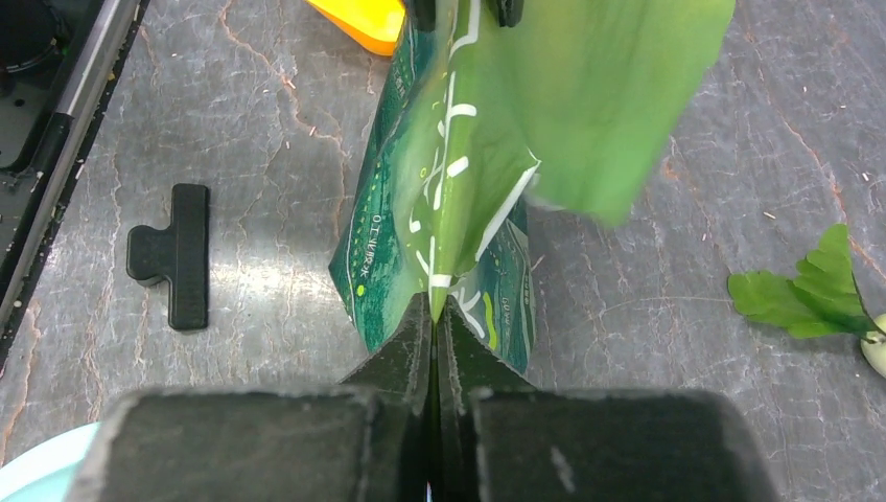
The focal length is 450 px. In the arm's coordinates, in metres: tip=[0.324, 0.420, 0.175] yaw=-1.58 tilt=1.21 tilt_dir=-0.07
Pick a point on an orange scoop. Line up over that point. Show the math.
Orange scoop: at (367, 30)
Spot straight below the gripper: (435, 305)
Gap right in the image ≈ -0.033 m
Gap up in the image ≈ 0.231 m
Image right, in the arm's axes = (cos(yaw), sin(yaw)) = (cos(-1.58), sin(-1.58)) = (-0.009, -1.000)
Image up, in the arm's axes = (-sin(yaw), cos(yaw)) = (1.000, -0.009)
Move = gap right × image right + gap up × image up = -0.033 × (-0.009, -1.000) + 0.231 × (1.000, -0.009) = (0.231, 0.031) m
New position = tip + move = (0.324, 0.420) + (0.231, 0.031) = (0.555, 0.451) m
Distance to move = √(0.231² + 0.031²) = 0.233 m
Lined up to begin with (within 0.02 m)? 0.233 ≥ 0.02, so no
